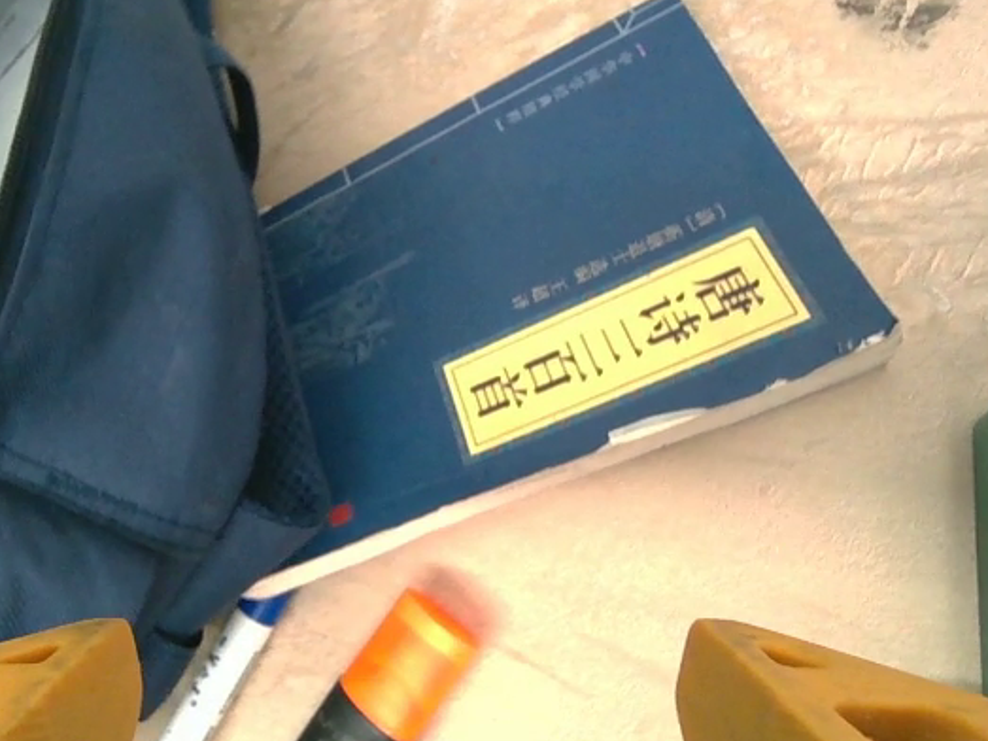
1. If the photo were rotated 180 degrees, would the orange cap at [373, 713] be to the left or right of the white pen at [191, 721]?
Left.
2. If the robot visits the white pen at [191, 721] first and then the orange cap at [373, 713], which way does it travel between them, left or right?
Right.
